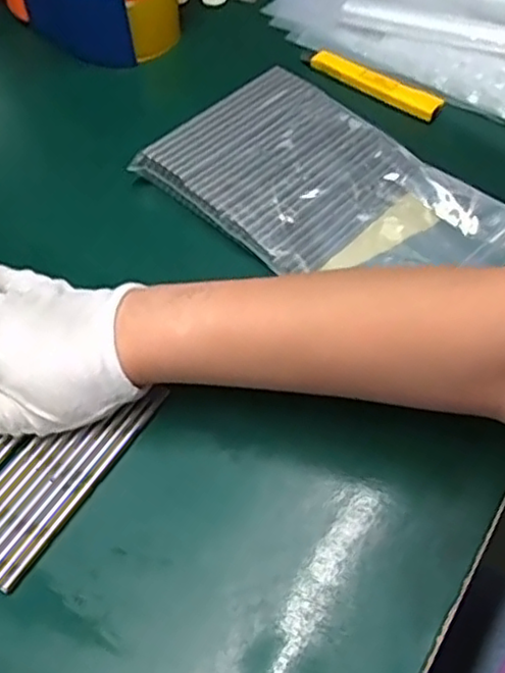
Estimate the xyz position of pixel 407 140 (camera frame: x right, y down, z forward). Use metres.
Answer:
(0.126, -0.158, 0.577)

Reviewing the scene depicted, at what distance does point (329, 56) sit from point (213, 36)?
117 millimetres

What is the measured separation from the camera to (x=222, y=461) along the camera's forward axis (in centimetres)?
38.4

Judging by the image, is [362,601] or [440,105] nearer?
[362,601]

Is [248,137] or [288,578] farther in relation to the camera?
[248,137]

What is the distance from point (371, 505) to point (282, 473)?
0.167 ft

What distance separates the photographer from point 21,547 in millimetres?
352

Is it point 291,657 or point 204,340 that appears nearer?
point 291,657

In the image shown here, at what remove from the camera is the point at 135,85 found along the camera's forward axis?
66.0cm

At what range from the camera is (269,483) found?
0.371 m

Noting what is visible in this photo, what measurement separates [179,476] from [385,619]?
5.22 inches

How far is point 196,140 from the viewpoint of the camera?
510 millimetres

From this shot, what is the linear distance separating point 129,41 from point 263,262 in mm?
247

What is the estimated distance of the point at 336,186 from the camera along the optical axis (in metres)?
0.486

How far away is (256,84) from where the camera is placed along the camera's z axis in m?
0.537

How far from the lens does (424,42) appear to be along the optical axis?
588mm

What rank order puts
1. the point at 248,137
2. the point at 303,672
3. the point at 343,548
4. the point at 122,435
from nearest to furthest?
the point at 303,672
the point at 343,548
the point at 122,435
the point at 248,137

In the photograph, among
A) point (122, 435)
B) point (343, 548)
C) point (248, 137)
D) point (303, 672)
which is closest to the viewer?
point (303, 672)

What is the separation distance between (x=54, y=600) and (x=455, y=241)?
32.6cm

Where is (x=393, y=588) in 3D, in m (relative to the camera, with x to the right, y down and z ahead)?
(0.070, 0.126, 0.334)

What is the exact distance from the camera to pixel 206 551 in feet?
1.158

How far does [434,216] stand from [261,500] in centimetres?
23.4

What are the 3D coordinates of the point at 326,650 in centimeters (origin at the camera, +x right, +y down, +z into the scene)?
(3.5, 14.9, 31.7)
